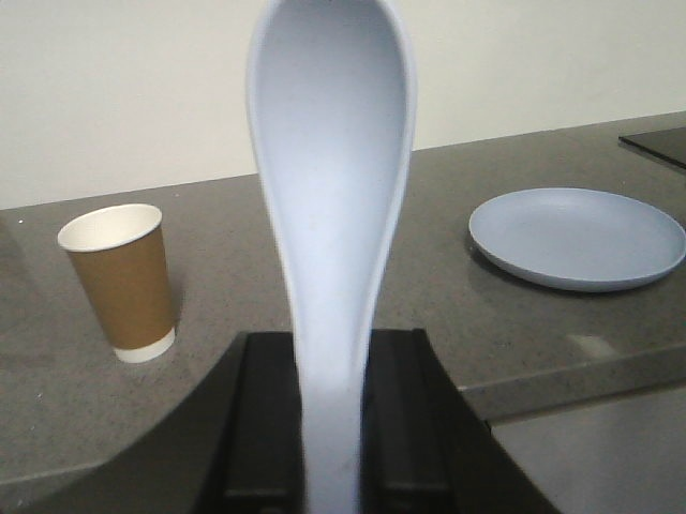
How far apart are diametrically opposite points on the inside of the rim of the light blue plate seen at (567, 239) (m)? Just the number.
0.215
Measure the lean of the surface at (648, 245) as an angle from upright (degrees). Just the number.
68
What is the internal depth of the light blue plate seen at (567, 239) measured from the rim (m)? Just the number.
0.020
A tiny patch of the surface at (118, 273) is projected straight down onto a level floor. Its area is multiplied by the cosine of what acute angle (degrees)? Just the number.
83
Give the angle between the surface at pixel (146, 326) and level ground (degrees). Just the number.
87
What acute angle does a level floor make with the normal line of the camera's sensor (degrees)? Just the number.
30
